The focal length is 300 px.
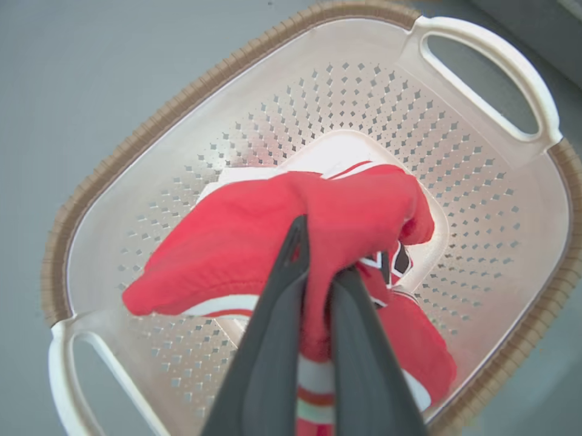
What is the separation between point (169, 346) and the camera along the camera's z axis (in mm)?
215

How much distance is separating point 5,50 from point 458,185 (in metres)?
0.620

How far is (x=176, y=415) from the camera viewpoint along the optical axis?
0.182m

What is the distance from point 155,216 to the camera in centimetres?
21.5

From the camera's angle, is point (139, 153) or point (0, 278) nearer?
point (139, 153)

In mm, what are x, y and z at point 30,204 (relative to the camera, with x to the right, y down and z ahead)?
(-321, -17, 369)

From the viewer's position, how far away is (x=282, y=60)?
7.61 inches

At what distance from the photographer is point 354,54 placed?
211 millimetres

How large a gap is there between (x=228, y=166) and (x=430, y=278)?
0.221 m

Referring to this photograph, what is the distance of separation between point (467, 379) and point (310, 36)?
238 millimetres

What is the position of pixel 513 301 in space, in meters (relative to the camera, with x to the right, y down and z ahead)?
(0.149, 0.056, 0.189)

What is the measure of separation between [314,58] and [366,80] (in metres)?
0.053

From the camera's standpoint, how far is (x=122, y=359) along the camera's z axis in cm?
18.1

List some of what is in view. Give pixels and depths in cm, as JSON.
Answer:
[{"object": "cream perforated basket", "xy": [482, 175], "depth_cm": 22.9}]

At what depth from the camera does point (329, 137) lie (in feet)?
0.985

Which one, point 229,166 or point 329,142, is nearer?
point 229,166

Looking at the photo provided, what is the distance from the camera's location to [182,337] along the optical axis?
229 millimetres

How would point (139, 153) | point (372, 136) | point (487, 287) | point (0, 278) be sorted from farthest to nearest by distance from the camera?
point (0, 278) → point (372, 136) → point (487, 287) → point (139, 153)
